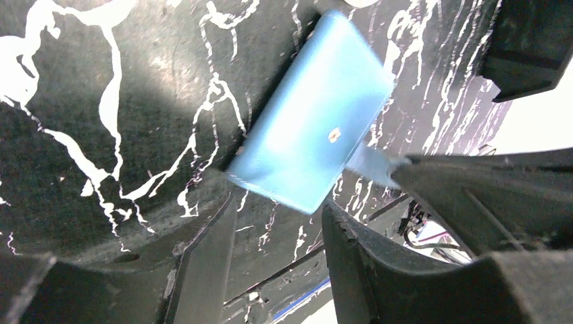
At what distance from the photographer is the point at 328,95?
0.17 meters

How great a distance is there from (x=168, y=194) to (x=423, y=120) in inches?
11.18

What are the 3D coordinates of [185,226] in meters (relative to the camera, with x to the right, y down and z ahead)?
(-0.033, 0.021, 0.101)

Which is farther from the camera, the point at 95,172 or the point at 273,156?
the point at 273,156

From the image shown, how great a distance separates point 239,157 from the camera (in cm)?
16.1

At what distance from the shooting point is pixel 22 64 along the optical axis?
90 millimetres

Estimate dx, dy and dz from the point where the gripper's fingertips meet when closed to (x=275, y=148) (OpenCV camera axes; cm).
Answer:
(-0.1, -2.7, 1.3)

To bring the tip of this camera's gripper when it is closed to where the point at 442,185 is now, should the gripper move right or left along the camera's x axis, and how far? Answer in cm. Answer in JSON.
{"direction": "right", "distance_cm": 8.8}

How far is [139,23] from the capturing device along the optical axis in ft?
0.35

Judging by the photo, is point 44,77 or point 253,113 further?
point 253,113

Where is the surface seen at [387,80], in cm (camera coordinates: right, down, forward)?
(7.0, -5.6, 19.2)

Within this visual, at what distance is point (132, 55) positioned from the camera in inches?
4.27

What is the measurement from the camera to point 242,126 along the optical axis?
15.9 cm

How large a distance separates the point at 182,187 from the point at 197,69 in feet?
0.20

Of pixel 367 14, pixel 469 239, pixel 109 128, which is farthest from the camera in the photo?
pixel 367 14

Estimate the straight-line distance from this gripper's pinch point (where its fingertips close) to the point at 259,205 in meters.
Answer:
0.05

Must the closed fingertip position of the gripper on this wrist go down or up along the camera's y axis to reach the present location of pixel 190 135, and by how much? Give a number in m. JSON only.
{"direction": "up", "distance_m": 0.032}

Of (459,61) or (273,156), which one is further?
(459,61)

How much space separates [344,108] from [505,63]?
0.979ft

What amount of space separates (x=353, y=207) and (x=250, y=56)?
21.2 cm

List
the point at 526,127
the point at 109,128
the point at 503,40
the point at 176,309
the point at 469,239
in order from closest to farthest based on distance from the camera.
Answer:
the point at 176,309 < the point at 109,128 < the point at 469,239 < the point at 503,40 < the point at 526,127

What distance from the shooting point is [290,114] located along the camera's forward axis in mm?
159

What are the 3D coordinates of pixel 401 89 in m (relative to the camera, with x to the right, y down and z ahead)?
(0.106, -0.067, 0.256)

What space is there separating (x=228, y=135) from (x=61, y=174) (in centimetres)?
7.4

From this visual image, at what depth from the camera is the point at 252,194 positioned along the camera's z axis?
0.626ft

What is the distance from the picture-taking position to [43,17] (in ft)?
0.29
